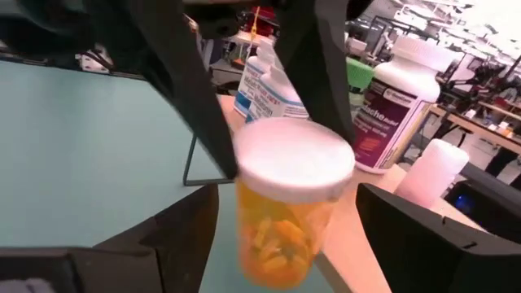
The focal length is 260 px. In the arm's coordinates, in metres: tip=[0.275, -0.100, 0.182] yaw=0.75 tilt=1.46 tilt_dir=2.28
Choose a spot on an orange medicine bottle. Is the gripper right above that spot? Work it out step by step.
Orange medicine bottle: pixel (284, 220)
Where the gripper would land: (287, 192)
Offset right in the image ≈ -0.002 m
Offset up in the image ≈ -0.016 m
Image right, in the arm's axes = (cos(yaw), sin(yaw)) = (cos(0.75), sin(0.75)) = (0.732, 0.682)
Image up, in the arm's axes = (-sin(yaw), cos(yaw)) = (-0.682, 0.732)
Move = offset right × image right + offset up × image up = -0.002 × (0.732, 0.682) + (-0.016) × (-0.682, 0.732) = (0.009, -0.013) m
Target = tip + move = (0.275, -0.100) + (0.009, -0.013) = (0.284, -0.113) m
Length of the move = √(0.009² + (-0.013)²) = 0.016 m
Lined up (within 0.02 m)? 0.016 < 0.02, so yes
